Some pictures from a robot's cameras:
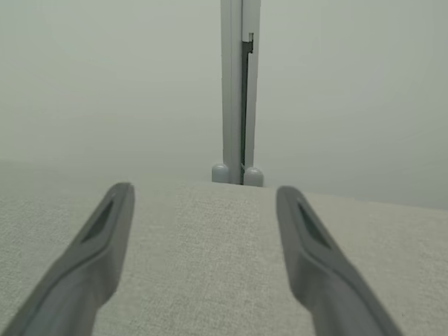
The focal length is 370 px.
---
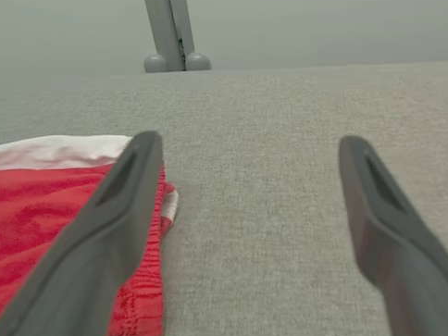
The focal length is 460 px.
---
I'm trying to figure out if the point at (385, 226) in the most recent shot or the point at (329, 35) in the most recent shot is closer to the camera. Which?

the point at (385, 226) in the most recent shot

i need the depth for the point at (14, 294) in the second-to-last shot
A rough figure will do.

27cm

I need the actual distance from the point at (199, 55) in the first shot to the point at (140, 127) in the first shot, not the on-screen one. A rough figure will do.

20cm

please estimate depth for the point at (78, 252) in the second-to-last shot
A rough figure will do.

8cm

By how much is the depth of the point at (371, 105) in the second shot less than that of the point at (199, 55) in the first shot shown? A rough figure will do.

33cm

